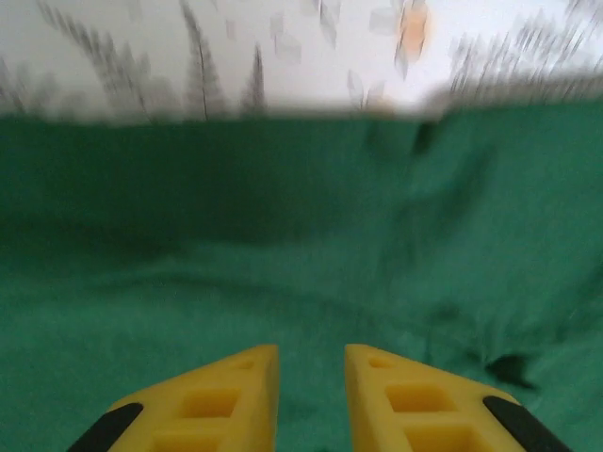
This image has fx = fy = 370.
Q1. Work out how far the green t-shirt at pixel (301,245) is from point (261,138).
A) 4 cm
B) 2 cm
A1. A

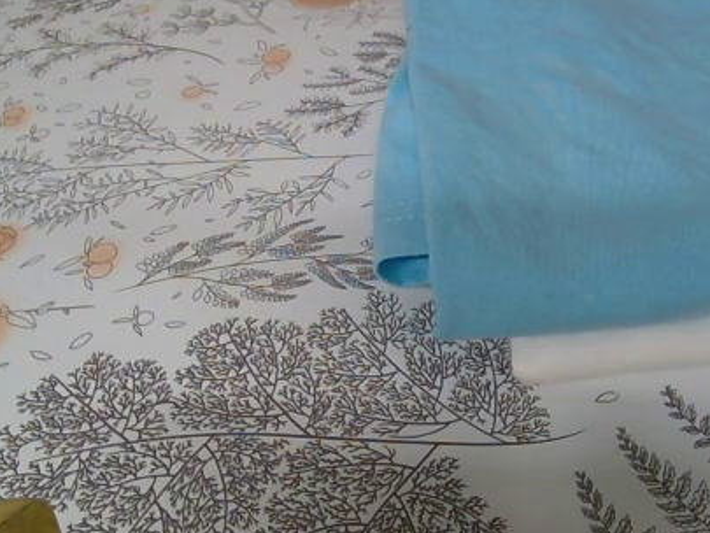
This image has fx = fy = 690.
Q2. Work out how far point (412,391) is from the light blue t-shirt at pixel (651,109).
A) 21 cm
B) 11 cm
A2. B

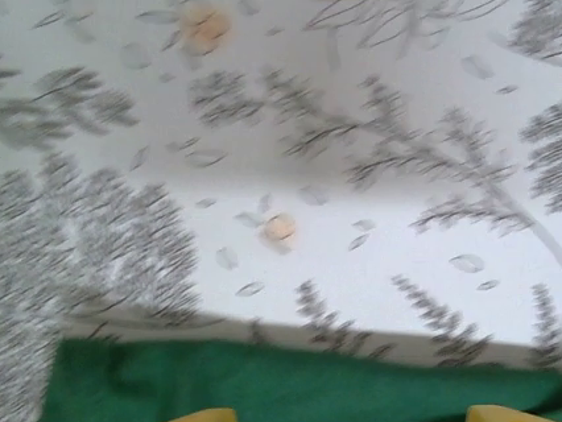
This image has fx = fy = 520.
Q3. Work out how far point (46,238) is from point (309,32).
A) 22 cm
B) 45 cm
C) 93 cm
D) 11 cm
A3. D

